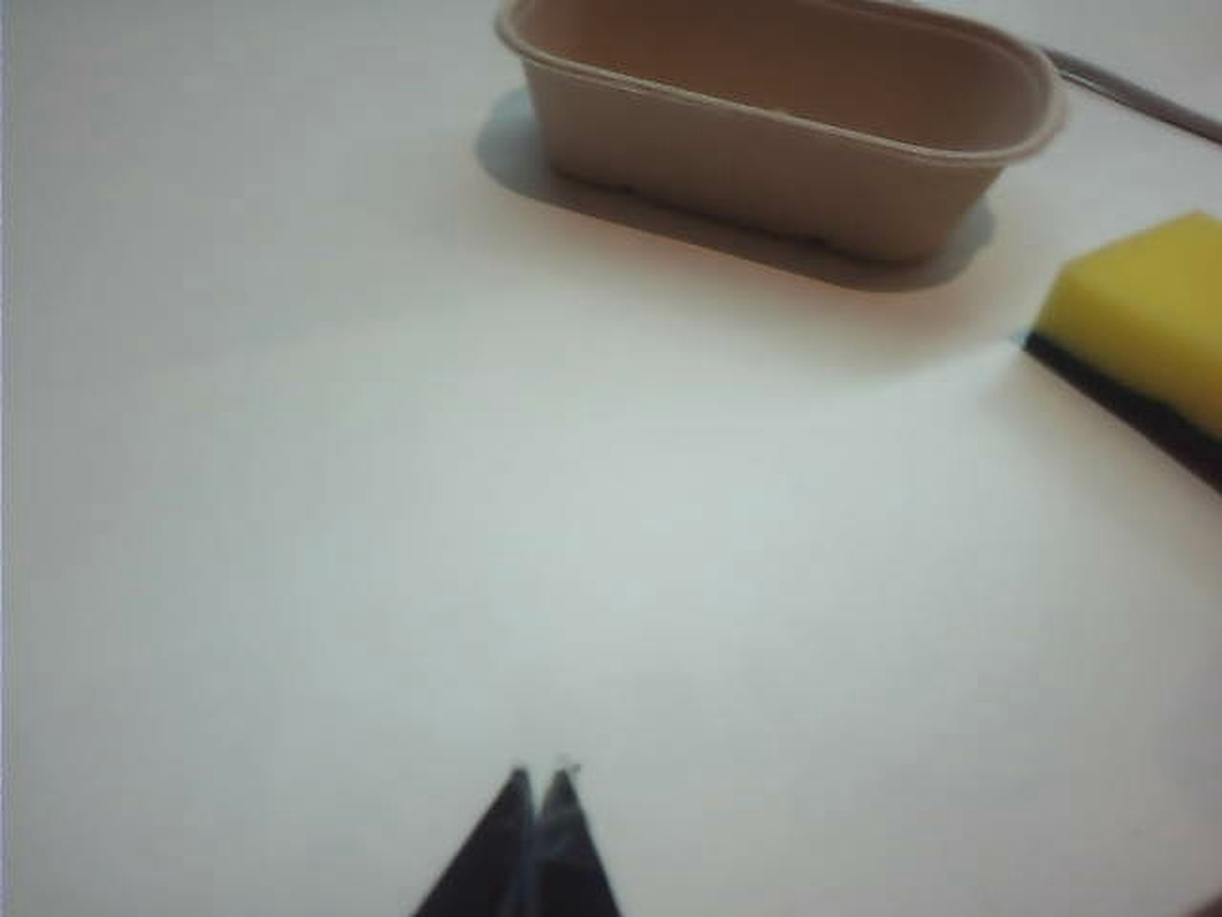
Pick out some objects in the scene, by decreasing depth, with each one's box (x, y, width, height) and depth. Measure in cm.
- brown cardboard tray: [496, 0, 568, 260], 34.0 cm
- yellow sponge: [1027, 212, 195, 250], 24.0 cm

